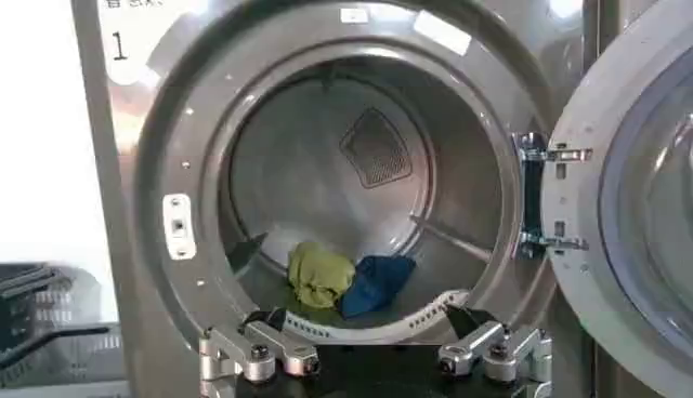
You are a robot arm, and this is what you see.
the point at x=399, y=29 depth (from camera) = 0.196 m
